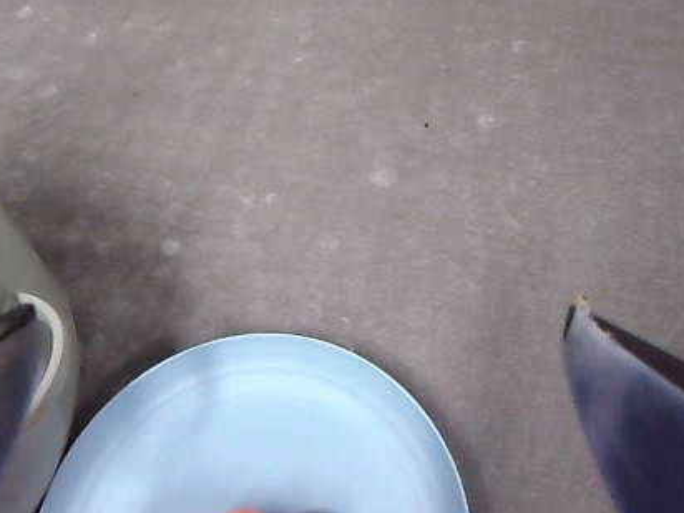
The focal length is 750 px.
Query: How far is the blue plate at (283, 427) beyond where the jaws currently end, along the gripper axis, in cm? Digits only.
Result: 20.3
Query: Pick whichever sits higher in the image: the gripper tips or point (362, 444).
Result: The gripper tips.
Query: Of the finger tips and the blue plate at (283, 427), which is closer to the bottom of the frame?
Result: The blue plate at (283, 427).
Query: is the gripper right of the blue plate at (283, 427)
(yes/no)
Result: Yes.
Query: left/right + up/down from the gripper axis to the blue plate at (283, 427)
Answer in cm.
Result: 1.1 left; 19.0 down
